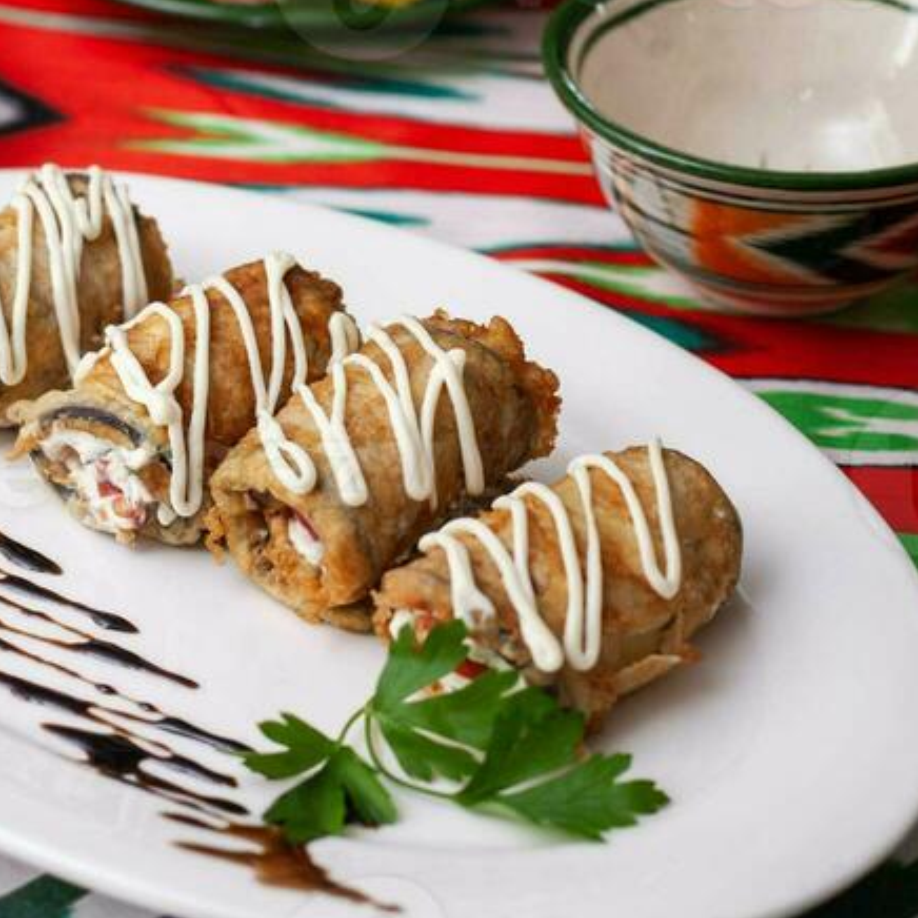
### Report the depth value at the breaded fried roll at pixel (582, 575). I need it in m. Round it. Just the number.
0.72

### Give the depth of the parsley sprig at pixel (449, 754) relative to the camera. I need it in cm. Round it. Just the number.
70

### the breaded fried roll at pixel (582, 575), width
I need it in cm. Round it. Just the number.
5

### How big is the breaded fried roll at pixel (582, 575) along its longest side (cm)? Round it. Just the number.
8

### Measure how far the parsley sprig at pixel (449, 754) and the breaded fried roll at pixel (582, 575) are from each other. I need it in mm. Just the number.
48

